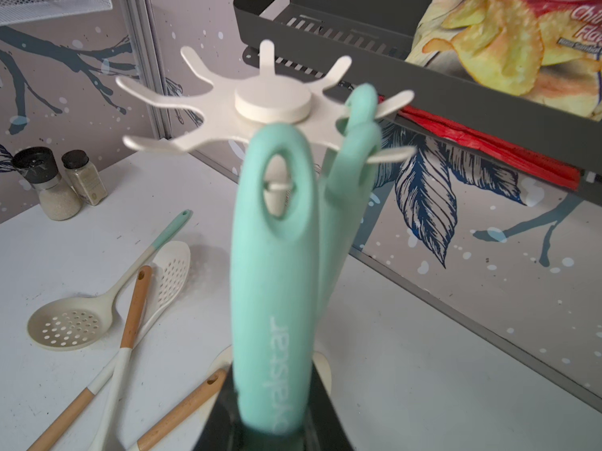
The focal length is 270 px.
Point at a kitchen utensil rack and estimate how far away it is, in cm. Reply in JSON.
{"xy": [361, 23], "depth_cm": 33.6}
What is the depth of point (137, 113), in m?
0.728
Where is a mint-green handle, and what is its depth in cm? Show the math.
Pixel: (185, 215)
Opposite edges: (154, 248), (190, 210)
Size in the image = √((190 − 154)² + (248 − 210)²) = 52 px
Physical size ≈ 10.7 cm
Depth = focal length × physical size / size in the image = 270 × 10.7 / 52 = 55.6 cm
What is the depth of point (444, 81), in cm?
21.2
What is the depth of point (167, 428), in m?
0.338
